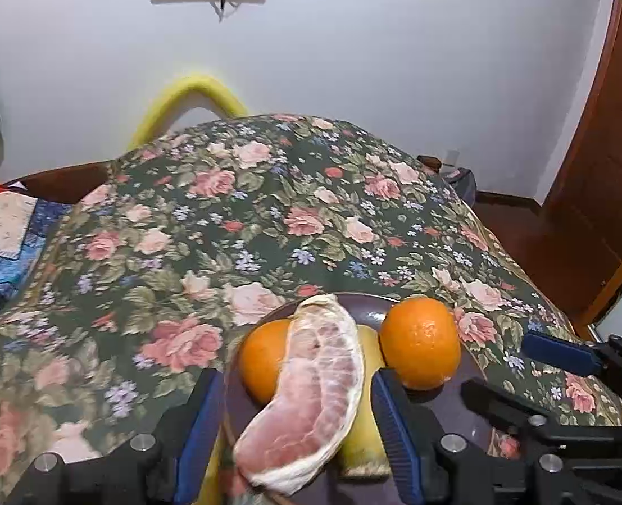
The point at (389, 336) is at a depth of 22.3 cm.
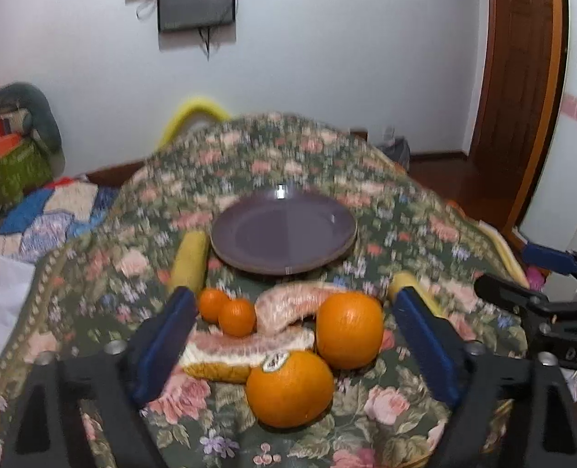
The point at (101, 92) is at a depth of 113.0 cm.
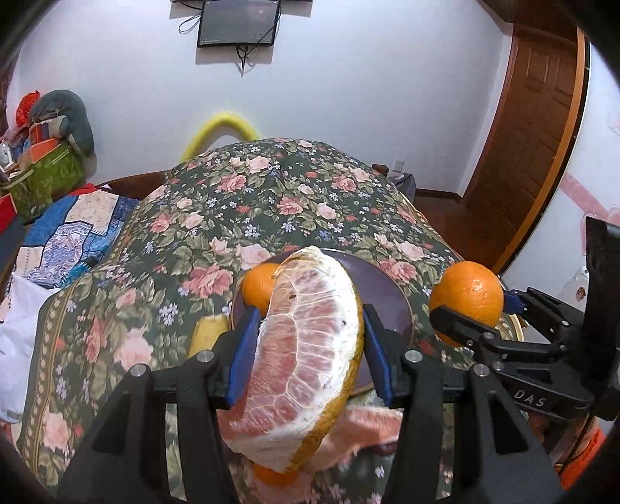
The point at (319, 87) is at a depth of 114.6 cm.
